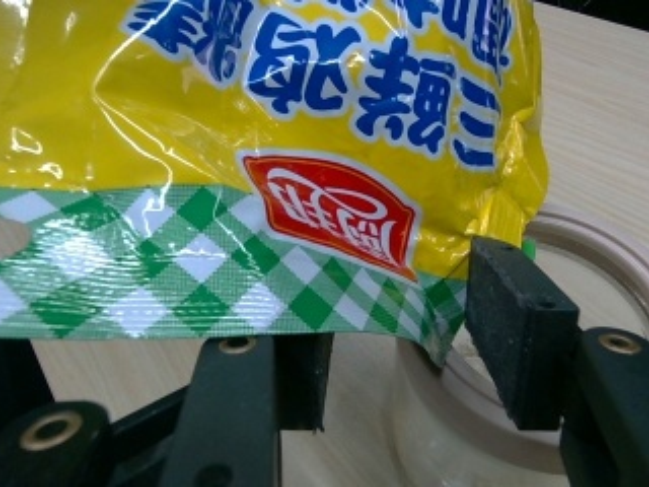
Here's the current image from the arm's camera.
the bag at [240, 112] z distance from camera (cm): 10.0
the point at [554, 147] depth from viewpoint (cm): 31.1
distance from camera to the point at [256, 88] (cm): 9.8
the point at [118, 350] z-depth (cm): 22.9
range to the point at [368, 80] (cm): 9.9
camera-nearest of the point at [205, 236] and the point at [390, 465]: point at [205, 236]
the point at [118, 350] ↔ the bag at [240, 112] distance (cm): 17.4
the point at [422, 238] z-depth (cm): 9.2
